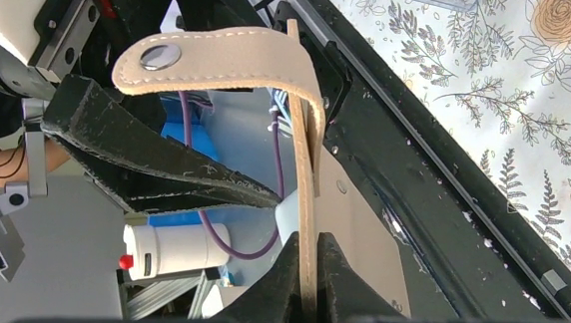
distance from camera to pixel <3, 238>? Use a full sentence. The camera is separated from pixel <3, 238> by 68.8 centimeters.
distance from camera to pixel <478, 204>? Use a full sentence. The camera is separated from pixel <478, 204> by 31.7 centimeters.
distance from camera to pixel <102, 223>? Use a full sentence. The camera is separated from pixel <102, 223> by 251.3 centimeters.
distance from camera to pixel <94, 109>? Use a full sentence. The camera is separated from pixel <94, 109> by 15.3 centimeters.
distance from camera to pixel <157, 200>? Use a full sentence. The camera is separated from pixel <157, 200> by 22.7 centimeters.
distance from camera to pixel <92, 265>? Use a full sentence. The camera is separated from pixel <92, 265> by 231.5 centimeters.
